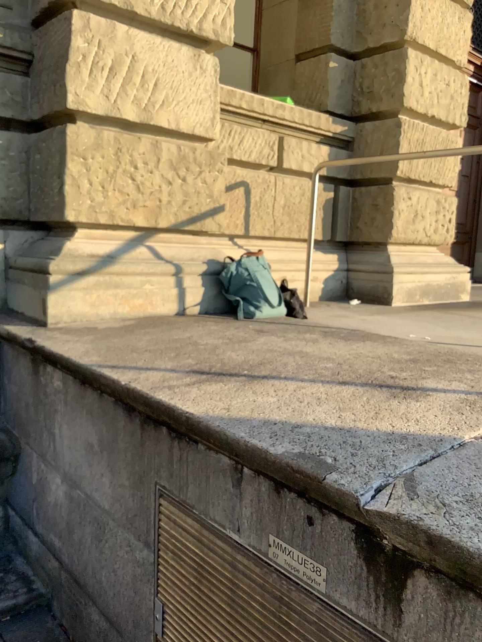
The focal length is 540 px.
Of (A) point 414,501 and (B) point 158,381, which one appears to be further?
(B) point 158,381

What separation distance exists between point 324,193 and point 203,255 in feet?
5.38

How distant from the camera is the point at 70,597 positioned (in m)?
2.35

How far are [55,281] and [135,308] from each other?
403 millimetres

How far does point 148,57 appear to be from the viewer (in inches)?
106

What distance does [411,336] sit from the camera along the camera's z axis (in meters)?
2.45

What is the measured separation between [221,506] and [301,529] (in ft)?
1.02

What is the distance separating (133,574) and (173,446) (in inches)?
23.8

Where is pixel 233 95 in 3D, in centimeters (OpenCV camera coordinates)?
(-4, -147, 362)

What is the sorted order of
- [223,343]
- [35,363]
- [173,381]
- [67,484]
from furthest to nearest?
[35,363] > [67,484] > [223,343] > [173,381]

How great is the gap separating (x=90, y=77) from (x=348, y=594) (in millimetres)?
2360

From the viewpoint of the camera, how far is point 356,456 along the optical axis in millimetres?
1069

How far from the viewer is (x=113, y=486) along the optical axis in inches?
77.0

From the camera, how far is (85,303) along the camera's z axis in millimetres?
2484

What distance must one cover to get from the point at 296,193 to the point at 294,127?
1.57ft

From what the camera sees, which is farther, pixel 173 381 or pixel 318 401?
pixel 173 381

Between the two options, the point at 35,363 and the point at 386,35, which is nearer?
the point at 35,363

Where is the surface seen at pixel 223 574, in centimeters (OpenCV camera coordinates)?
(-5, 71, 147)

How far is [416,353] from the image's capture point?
201 cm

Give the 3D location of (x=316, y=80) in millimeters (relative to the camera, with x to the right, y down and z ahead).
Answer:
(623, -1910, 4383)

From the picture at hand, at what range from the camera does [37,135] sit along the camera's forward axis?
8.74 ft

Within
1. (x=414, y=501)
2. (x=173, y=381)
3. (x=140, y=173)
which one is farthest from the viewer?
(x=140, y=173)

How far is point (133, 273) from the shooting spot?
2.67m
